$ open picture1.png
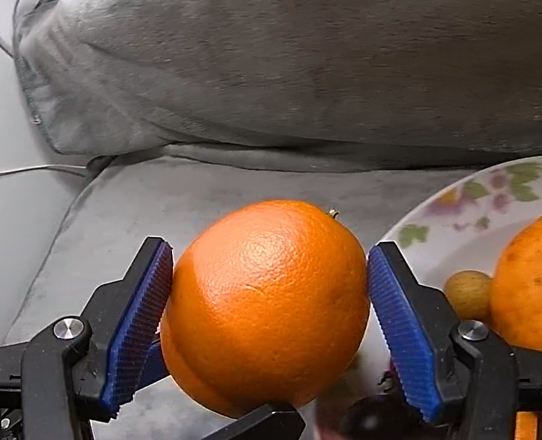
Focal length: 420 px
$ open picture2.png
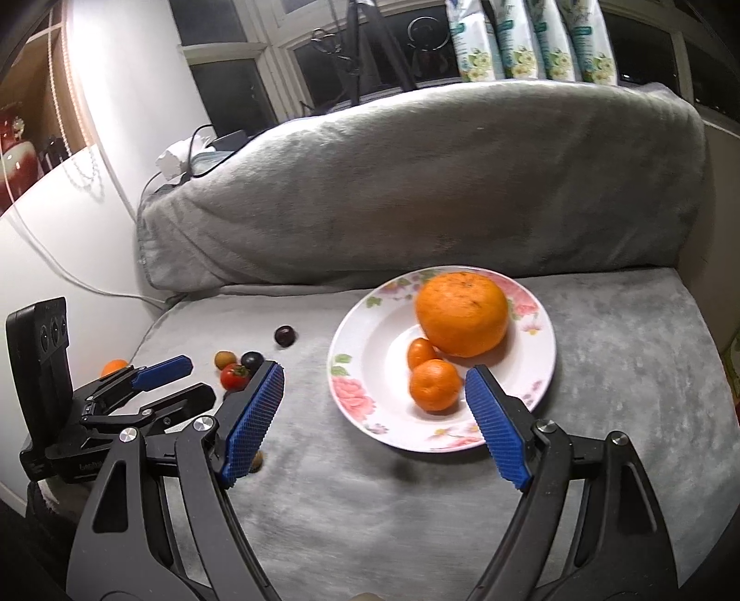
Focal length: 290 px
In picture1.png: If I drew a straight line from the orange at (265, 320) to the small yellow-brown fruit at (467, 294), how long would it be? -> Just about 3.8 inches.
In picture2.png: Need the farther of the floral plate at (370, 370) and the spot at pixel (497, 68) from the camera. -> The spot at pixel (497, 68) is the more distant one.
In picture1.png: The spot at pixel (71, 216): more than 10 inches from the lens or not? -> yep
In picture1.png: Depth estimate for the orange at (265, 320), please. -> 4.4 inches or so.
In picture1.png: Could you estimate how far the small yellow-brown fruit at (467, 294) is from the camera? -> The small yellow-brown fruit at (467, 294) sits about 6.3 inches away.
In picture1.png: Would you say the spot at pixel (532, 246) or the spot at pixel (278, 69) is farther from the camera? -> I'd go with the spot at pixel (278, 69).
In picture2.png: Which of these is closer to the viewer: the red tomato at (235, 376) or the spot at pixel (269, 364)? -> It's the spot at pixel (269, 364).
